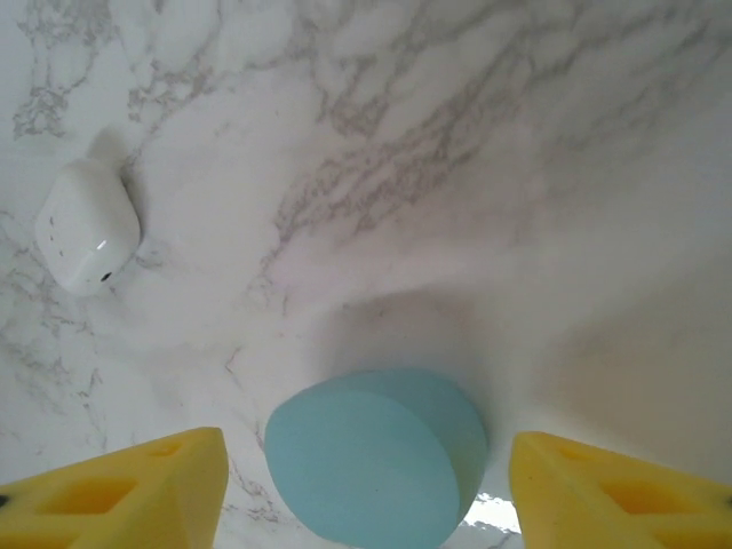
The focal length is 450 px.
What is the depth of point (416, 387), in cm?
10.7
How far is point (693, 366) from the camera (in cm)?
8.5
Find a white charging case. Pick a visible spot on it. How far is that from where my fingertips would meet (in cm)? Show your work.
Where the fingertips would meet: pixel (368, 449), depth: about 9.3 cm
White charging case: pixel (87, 225), depth: about 17.3 cm
Ahead = object depth - fingertip depth = 17.3 - 9.3 = 8.0 cm
Right of the fingertips: about -10.8 cm
Down from the fingertips: about -5.6 cm
Straight-line distance = sqrt(ahead^2 + right^2 + down^2) = sqrt(8.0^2 + (-10.8)^2 + (-5.6)^2) = 14.6 cm
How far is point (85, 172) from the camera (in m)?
0.174
